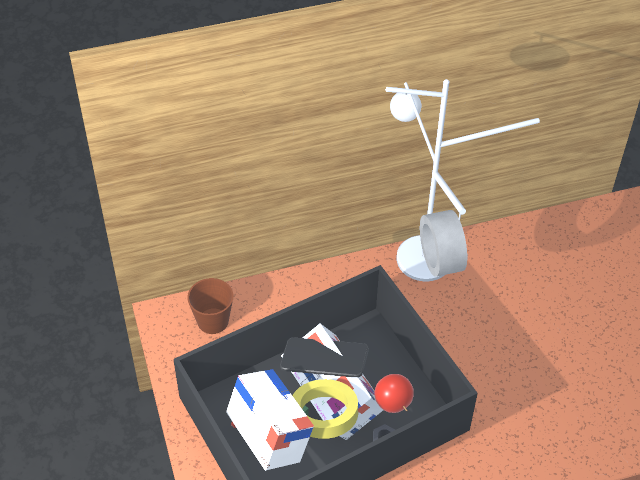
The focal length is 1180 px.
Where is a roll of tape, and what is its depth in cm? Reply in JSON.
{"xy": [333, 392], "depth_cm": 193.1}
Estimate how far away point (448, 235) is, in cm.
194.2
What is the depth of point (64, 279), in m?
3.253
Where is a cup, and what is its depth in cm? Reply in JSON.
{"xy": [211, 304], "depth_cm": 214.7}
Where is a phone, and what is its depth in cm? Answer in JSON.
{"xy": [324, 358], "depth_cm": 197.5}
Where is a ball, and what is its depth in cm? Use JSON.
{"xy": [404, 107], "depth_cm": 211.5}
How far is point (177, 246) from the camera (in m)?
2.631
